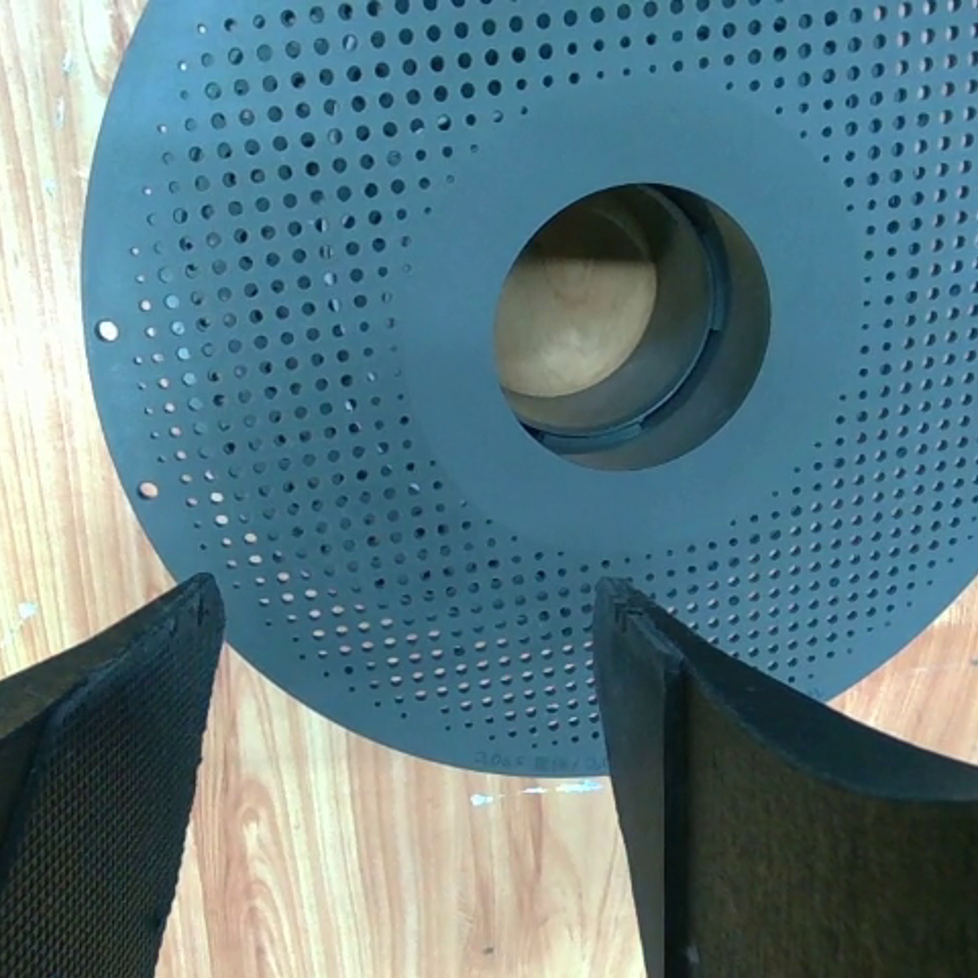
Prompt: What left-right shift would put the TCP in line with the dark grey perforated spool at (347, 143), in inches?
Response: left: 0.4

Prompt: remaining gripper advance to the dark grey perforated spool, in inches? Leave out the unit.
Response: 2.3

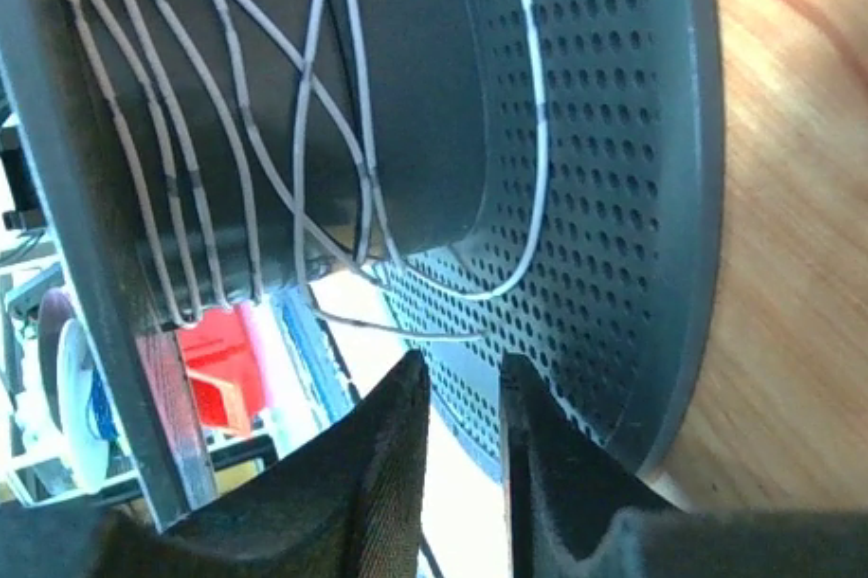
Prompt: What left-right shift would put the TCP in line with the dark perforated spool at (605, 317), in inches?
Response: right: 0.9

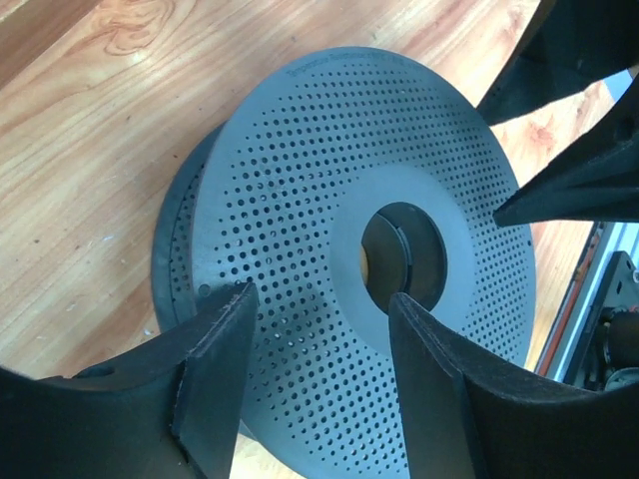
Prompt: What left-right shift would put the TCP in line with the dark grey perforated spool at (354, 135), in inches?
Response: right: 0.5

